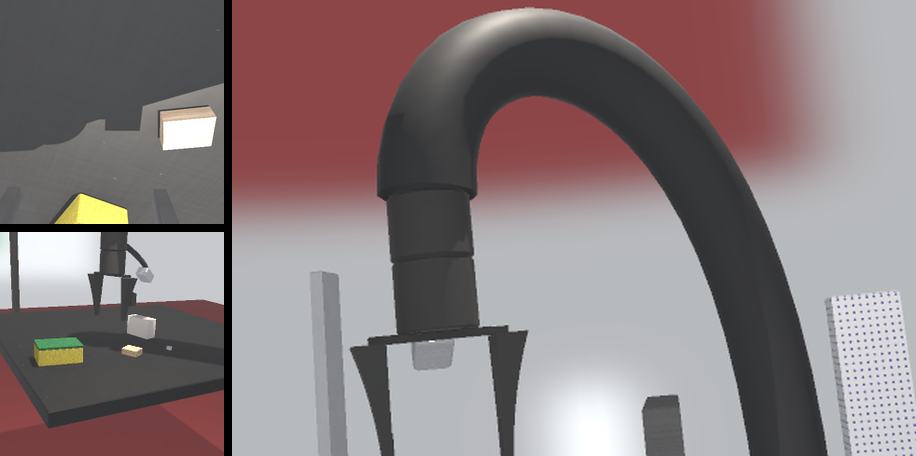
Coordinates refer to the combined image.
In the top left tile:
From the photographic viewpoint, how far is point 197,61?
0.174 meters

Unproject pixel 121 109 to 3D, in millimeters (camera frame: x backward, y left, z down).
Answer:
(-196, -7, -2)

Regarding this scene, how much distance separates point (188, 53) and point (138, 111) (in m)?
0.058

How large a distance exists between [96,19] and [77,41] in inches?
0.77

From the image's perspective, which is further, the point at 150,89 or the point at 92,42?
the point at 150,89

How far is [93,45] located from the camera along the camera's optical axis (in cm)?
16.5

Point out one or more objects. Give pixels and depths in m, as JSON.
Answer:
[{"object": "block", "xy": [187, 128], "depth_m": 0.187}]

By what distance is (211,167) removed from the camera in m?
0.239

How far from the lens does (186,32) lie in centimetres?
16.2

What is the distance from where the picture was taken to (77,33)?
15.9 cm

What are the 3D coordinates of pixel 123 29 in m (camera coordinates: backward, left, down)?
(-0.159, -0.008, -0.055)

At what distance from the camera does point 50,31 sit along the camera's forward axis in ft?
0.518

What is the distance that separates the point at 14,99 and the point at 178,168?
0.543 ft

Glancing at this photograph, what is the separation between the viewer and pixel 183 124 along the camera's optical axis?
0.185 metres

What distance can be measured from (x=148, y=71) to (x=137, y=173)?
112 mm

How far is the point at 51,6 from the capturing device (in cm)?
14.9
